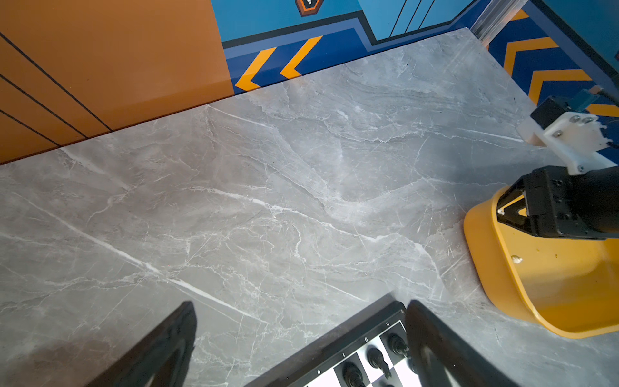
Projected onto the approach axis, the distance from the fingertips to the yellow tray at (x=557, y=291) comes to 150 millimeters.
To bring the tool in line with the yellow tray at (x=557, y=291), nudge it right.
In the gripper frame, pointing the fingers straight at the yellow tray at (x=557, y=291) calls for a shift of 367 millimeters to the right and 171 millimeters down.
